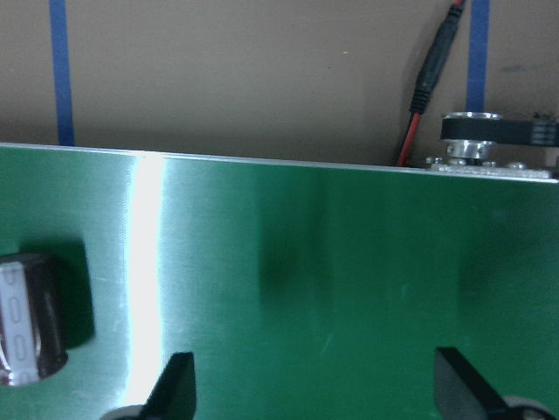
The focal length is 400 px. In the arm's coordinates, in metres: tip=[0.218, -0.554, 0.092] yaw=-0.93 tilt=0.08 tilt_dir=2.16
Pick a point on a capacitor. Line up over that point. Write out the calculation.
Capacitor: at (33, 354)
Spot straight below the gripper: (312, 337)
Error right in the image ≈ -0.122 m
Error up in the image ≈ -0.004 m
Image right, in the arm's axes = (cos(yaw), sin(yaw)) = (cos(-0.93), sin(-0.93)) = (0.598, -0.802)
Image up, in the arm's axes = (-sin(yaw), cos(yaw)) = (0.802, 0.598)
Move = error right × image right + error up × image up = -0.122 × (0.598, -0.802) + (-0.004) × (0.802, 0.598) = (-0.076, 0.095) m
Target = tip + move = (0.218, -0.554) + (-0.076, 0.095) = (0.142, -0.459) m
Distance to move = √((-0.076)² + 0.095²) = 0.122 m
Already lined up (within 0.02 m)? 0.122 ≥ 0.02, so no
